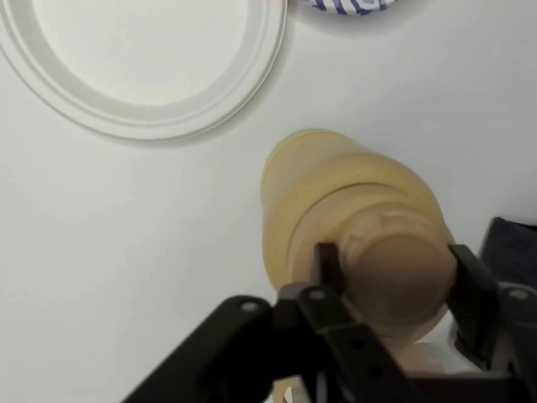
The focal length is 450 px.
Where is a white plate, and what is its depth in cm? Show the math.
Pixel: (148, 68)
Edges: (15, 69), (269, 69)
Span in the image = 269 - 15 = 254 px
True span ~ 19.4 cm
Depth = focal length * true span / span in the image = 450 * 19.4 / 254 = 34.4 cm
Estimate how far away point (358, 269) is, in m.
0.15
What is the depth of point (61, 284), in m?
0.41
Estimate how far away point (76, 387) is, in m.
0.43
